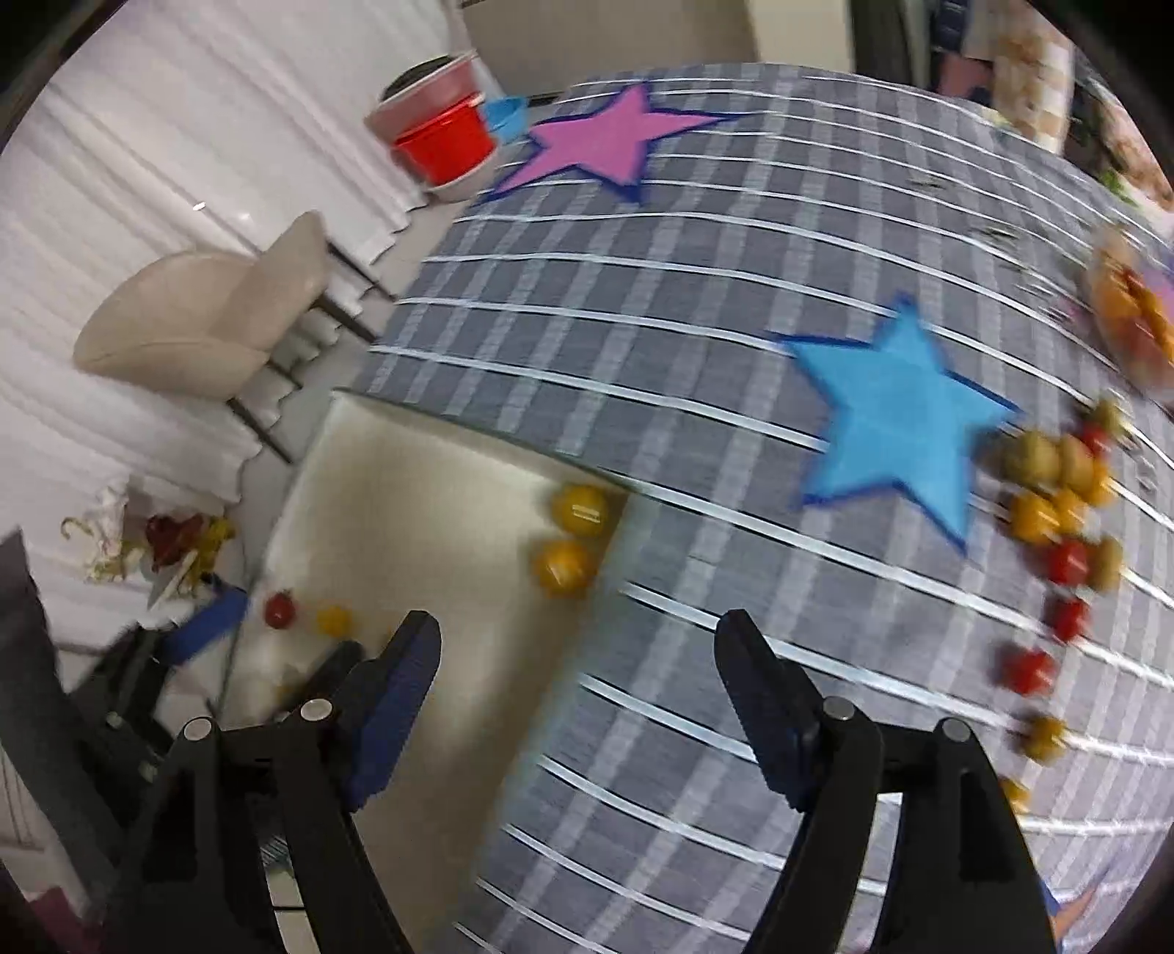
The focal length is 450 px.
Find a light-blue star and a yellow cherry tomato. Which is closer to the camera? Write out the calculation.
Light-blue star: at (907, 425), depth: about 16.2 cm
Yellow cherry tomato: at (580, 505), depth: about 18.6 cm
Depths: 16.2 < 18.6
Closer to the camera: light-blue star
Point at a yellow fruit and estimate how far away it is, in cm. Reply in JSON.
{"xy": [336, 621], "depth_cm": 22.0}
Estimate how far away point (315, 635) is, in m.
0.24
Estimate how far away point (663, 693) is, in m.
0.17
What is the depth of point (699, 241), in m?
0.23
